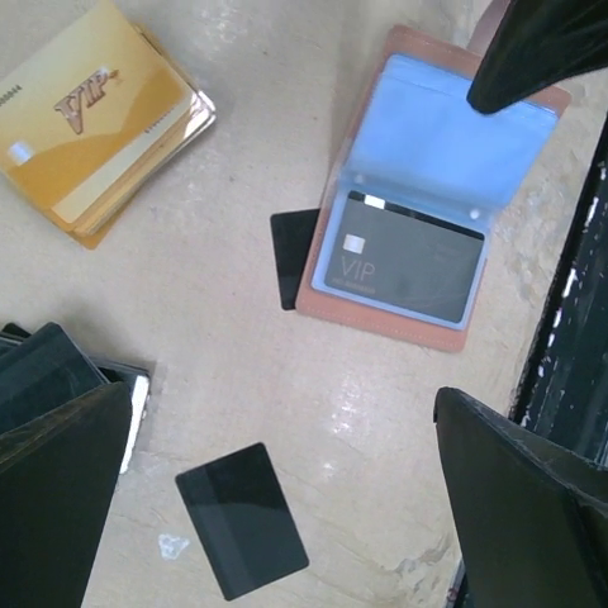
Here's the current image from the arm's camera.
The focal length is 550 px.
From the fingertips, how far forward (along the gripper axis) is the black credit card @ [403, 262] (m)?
0.140 m
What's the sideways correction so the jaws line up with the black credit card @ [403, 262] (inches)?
Right by 2.4 in
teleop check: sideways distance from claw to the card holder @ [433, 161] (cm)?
Right by 7.4 cm
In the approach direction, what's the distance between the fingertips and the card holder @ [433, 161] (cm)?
17.1 cm
